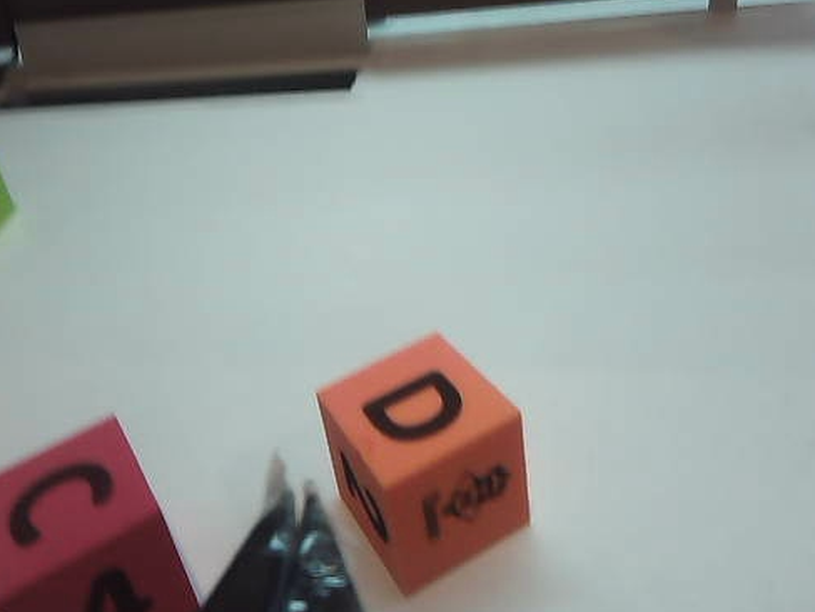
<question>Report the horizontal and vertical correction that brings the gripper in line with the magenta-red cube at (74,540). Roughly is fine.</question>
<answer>8 centimeters left and 12 centimeters down.</answer>
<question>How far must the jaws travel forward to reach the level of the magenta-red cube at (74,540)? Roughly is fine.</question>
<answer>8 centimeters ahead.</answer>
